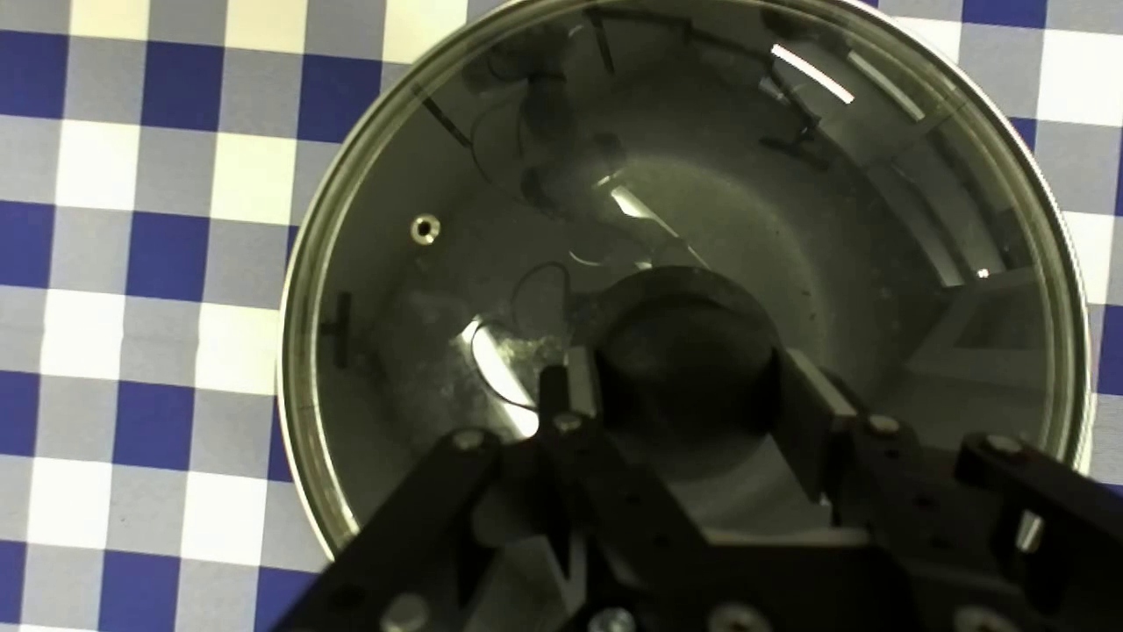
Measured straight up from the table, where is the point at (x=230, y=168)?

around 0.0 cm

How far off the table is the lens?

around 32.0 cm

